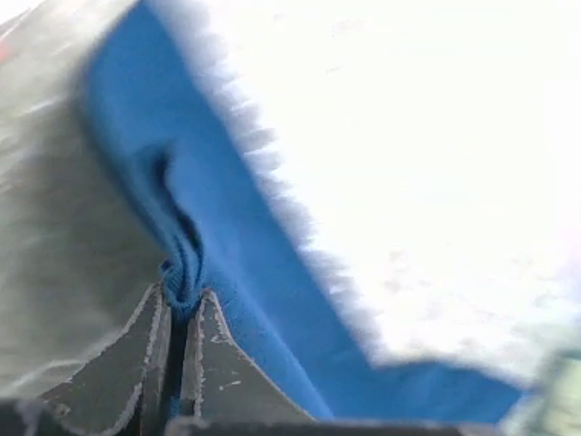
(1) What's the distance between point (548, 22) and point (400, 381)? Measure in inches.
Solution: 13.9 inches
(2) Which is at less depth: point (400, 249) or point (482, 374)?
Solution: Point (400, 249)
(3) what depth is point (400, 381) at
Measure in inches.
Solution: 22.8 inches
(4) What's the difference between how far point (327, 141) is and how far point (5, 124) is from the camera? Measure in inches.
Solution: 7.2 inches
(5) Report the depth value at point (519, 266). Measure in inches.
Solution: 29.1 inches
(6) Is point (548, 22) out past 39 inches from the camera? (yes/no)
Solution: No
(7) Could you tell me how far apart point (400, 249) and point (5, 124) really are? Measure in inches.
Solution: 14.7 inches
